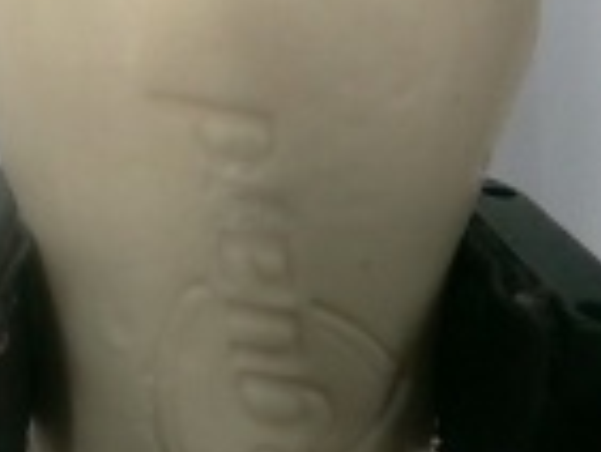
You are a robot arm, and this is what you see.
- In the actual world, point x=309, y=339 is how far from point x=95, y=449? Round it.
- 2 centimeters
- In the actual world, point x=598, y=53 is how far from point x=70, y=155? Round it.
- 22 centimeters
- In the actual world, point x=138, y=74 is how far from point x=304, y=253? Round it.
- 2 centimeters
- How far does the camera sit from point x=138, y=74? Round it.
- 6 centimeters
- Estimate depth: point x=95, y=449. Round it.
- 8 centimeters
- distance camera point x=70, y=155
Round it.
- 7 centimeters
